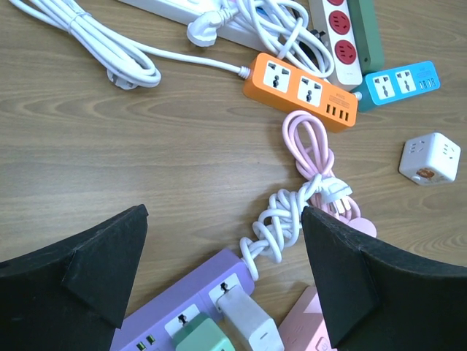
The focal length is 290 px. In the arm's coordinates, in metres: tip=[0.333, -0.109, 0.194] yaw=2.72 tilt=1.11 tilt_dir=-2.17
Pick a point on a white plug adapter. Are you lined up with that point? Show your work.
White plug adapter: pixel (430, 159)
Spot straight below the gripper: (174, 224)
Gap right in the picture ~ 0.348 m
Gap up in the picture ~ 0.089 m
Picture right, in the arm's axes = (cos(yaw), sin(yaw)) = (cos(2.72), sin(2.72)) = (-0.912, 0.409)
Picture up, in the arm's axes = (-sin(yaw), cos(yaw)) = (-0.409, -0.912)
Move = gap right * picture right + gap up * picture up = 0.348 * (-0.912, 0.409) + 0.089 * (-0.409, -0.912) = (-0.354, 0.061) m
Goal = tip + move = (0.333, -0.109) + (-0.354, 0.061) = (-0.021, -0.048) m
Distance to move = sqrt((-0.354)**2 + 0.061**2) = 0.359 m
Lined up (within 0.02 m)? 0.359 >= 0.02, so no
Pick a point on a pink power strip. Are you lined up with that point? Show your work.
Pink power strip: pixel (302, 330)
Spot straight below the gripper: (174, 224)
Gap right in the picture ~ 0.139 m
Gap up in the picture ~ -0.119 m
Picture right, in the arm's axes = (cos(yaw), sin(yaw)) = (cos(2.72), sin(2.72)) = (-0.912, 0.409)
Picture up, in the arm's axes = (-sin(yaw), cos(yaw)) = (-0.409, -0.912)
Move = gap right * picture right + gap up * picture up = 0.139 * (-0.912, 0.409) + (-0.119) * (-0.409, -0.912) = (-0.078, 0.165) m
Goal = tip + move = (0.333, -0.109) + (-0.078, 0.165) = (0.255, 0.056) m
Distance to move = sqrt((-0.078)**2 + 0.165**2) = 0.183 m
Lined up (within 0.02 m)? 0.183 >= 0.02, so no
